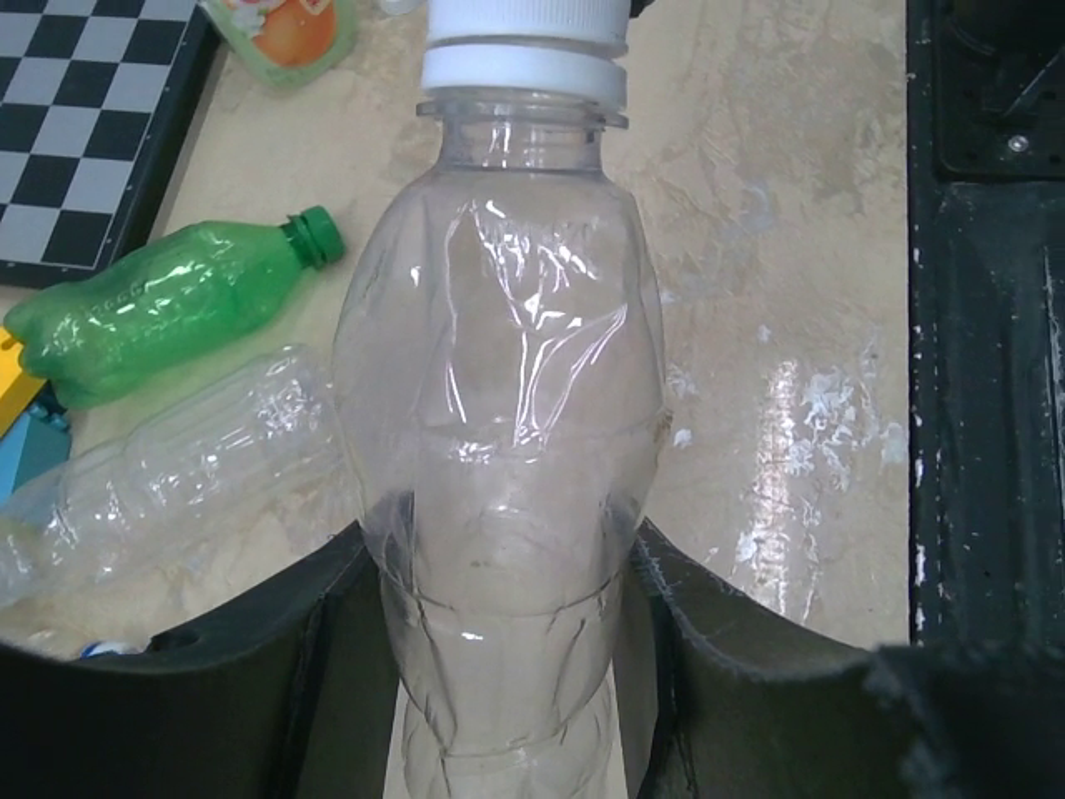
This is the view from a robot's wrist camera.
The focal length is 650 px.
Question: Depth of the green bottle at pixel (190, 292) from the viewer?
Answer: about 31.7 cm

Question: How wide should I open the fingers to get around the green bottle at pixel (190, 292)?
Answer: about 5.8 cm

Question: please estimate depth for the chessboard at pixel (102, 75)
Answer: about 40.3 cm

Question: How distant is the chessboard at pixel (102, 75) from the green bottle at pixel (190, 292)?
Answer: about 20.3 cm

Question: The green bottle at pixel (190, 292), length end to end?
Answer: about 15.9 cm

